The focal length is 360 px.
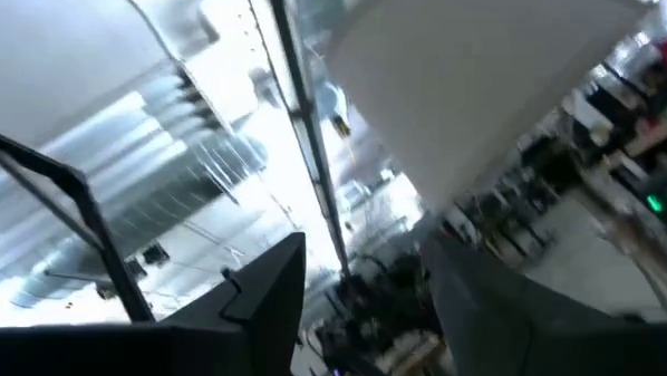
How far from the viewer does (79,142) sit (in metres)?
1.971

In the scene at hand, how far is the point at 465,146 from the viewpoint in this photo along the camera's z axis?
0.320m

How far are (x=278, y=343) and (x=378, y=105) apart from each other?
347mm

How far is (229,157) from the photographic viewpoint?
2.819 m

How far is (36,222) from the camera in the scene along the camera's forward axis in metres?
2.233

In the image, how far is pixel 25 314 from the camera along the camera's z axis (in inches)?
110.22

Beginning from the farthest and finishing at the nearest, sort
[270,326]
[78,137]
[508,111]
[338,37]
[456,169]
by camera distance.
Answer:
1. [78,137]
2. [338,37]
3. [456,169]
4. [508,111]
5. [270,326]

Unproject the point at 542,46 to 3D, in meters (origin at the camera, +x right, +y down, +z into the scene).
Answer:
(0.168, -0.114, 0.286)

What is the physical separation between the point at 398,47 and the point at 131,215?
2898 millimetres

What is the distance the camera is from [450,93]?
33.0 cm

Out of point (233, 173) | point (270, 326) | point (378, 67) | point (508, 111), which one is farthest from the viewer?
point (233, 173)

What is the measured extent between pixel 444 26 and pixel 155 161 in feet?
7.937

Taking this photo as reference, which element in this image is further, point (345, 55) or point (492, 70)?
point (345, 55)

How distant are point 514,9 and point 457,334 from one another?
0.314m

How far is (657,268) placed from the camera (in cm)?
34.6

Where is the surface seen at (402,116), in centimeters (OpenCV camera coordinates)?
(7.0, -7.3, 36.9)

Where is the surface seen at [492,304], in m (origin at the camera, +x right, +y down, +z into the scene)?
(0.030, 0.022, 0.069)

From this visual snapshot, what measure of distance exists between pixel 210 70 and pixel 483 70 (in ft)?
6.699

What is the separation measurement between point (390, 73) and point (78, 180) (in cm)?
88.6

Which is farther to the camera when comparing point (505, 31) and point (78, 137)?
point (78, 137)

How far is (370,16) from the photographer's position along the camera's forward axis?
1.327 ft

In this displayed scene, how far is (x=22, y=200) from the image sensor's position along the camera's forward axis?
2.070 metres
